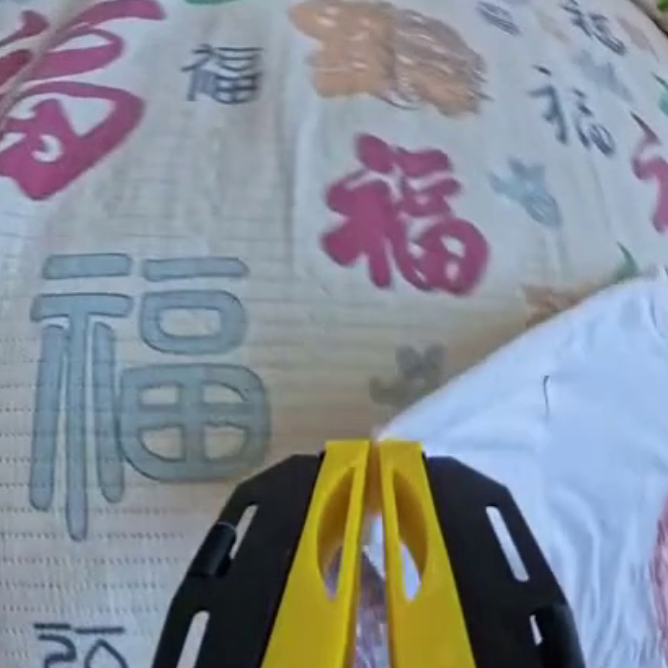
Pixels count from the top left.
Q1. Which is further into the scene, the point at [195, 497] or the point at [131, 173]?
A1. the point at [131, 173]

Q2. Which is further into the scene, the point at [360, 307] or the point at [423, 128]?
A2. the point at [423, 128]

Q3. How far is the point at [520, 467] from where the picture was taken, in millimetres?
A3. 303mm

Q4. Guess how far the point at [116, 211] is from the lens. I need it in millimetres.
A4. 297mm

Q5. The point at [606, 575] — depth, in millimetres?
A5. 292mm

